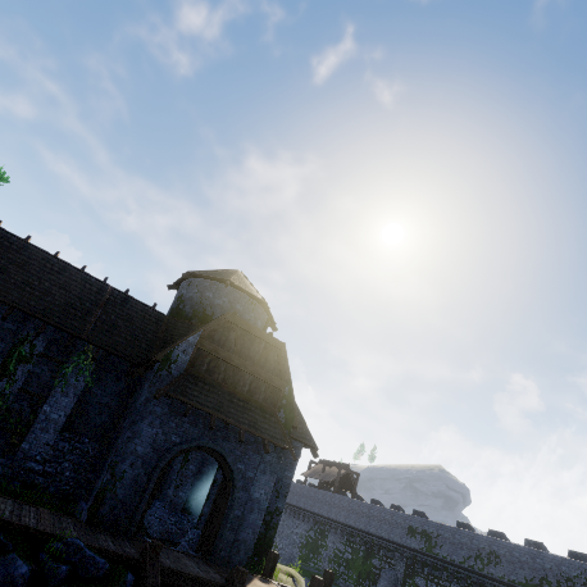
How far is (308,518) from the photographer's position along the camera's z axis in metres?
46.4

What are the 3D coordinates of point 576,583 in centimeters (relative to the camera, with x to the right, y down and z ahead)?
(1692, 1765, 2518)

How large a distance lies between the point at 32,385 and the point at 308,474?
4191cm

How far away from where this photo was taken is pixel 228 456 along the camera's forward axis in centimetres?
1540

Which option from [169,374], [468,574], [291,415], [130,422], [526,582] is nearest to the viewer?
[130,422]

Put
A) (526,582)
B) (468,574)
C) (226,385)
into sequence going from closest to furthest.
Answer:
1. (226,385)
2. (526,582)
3. (468,574)

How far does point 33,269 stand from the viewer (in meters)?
16.8

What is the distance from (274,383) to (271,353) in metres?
1.35

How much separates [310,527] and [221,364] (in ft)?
124

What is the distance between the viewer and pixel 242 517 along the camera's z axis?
15317 mm

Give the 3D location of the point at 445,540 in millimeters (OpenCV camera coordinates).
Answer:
(11951, 19809, 32601)

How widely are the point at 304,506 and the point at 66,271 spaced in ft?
135

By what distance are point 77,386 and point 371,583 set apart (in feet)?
112

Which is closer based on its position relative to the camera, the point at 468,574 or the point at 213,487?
the point at 213,487

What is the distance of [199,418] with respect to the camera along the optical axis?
50.5 ft

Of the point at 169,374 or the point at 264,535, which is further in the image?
the point at 264,535

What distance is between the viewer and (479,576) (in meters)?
29.4

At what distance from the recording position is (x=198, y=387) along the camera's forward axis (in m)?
15.4

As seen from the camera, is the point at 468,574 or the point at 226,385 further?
the point at 468,574

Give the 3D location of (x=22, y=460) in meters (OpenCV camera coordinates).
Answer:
(-10.11, 6.27, 14.12)

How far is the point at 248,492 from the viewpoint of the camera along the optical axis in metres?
15.7

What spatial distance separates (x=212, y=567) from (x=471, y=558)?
25315 millimetres

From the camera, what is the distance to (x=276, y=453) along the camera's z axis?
16.8m
